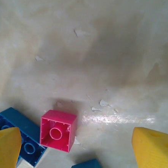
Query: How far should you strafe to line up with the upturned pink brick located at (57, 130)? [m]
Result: Probably 0.019 metres left.
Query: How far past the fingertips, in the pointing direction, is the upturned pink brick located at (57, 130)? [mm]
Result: About 46 millimetres, forward only.
